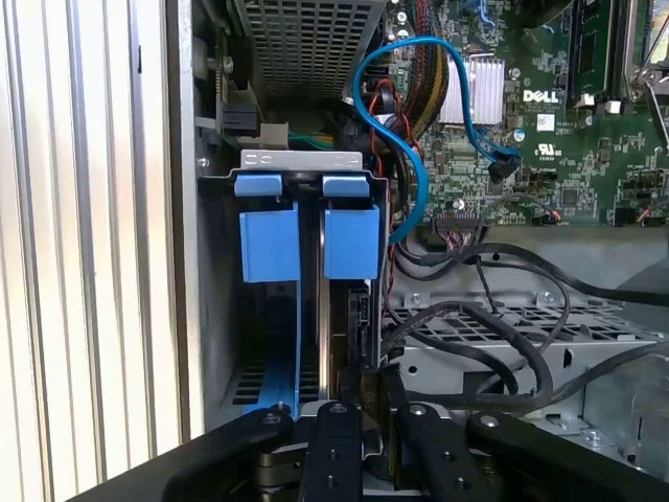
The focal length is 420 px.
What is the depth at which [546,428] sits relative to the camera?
0.224 meters

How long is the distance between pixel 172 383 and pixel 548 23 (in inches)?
14.72

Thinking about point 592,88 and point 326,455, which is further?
point 592,88

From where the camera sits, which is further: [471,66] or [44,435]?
[44,435]

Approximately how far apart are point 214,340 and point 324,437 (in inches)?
3.79

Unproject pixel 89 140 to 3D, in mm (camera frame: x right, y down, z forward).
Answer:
(-170, -81, 285)

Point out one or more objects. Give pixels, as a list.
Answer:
- thin blue cable (421, 180)
- black disk wire (491, 319)

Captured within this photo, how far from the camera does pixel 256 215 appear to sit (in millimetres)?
152

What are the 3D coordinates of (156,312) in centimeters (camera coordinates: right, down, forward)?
(-13.0, 4.1, 30.2)

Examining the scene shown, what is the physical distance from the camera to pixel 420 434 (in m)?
0.099

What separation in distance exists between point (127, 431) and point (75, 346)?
0.074 metres

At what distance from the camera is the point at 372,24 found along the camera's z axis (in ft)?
0.517

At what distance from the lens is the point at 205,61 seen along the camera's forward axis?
0.499ft

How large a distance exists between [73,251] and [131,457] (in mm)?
160

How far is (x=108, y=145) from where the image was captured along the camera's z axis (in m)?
0.287

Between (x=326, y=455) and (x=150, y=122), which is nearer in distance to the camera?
(x=326, y=455)

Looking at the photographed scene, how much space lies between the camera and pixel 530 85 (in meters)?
0.290

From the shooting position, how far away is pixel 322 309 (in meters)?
0.165
